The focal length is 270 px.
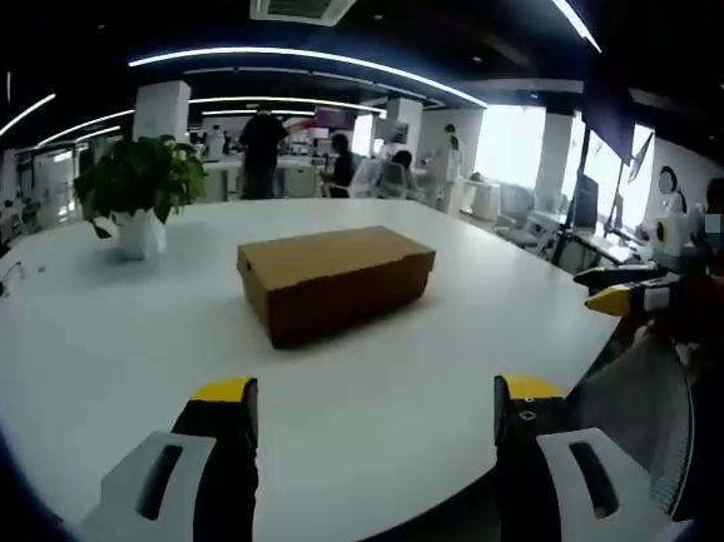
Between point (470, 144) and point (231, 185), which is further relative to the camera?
point (470, 144)

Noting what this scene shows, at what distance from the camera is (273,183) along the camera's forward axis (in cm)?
278.4

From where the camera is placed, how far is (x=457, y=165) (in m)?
3.48

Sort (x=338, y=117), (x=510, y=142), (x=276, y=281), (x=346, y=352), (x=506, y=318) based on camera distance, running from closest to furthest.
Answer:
(x=276, y=281) < (x=346, y=352) < (x=506, y=318) < (x=338, y=117) < (x=510, y=142)

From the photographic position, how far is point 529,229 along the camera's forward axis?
2.65m

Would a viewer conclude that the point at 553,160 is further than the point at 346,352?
Yes

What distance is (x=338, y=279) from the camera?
1.134ft

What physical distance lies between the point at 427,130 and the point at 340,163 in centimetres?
456.7

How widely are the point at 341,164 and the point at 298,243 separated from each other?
8.689 ft

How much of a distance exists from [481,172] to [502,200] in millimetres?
2905

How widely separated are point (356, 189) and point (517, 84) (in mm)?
3717

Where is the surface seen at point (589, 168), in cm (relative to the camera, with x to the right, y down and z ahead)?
(382.8, -172.3, 297.4)

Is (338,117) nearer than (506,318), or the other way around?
(506,318)

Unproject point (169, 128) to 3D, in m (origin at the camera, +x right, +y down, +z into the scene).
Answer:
(-3.820, -2.716, 3.569)

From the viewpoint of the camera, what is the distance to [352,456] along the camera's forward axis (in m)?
0.20

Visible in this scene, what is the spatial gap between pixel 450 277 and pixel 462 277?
0.03 m

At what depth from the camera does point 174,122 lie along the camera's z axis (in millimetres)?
3573

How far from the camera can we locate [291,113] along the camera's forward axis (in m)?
5.58

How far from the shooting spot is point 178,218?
80.8 centimetres

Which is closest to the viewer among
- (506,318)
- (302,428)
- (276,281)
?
(302,428)

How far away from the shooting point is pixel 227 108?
495.6 cm

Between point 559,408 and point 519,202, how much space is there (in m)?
3.26

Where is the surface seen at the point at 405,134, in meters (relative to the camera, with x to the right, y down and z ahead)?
(0.656, -2.135, 3.712)
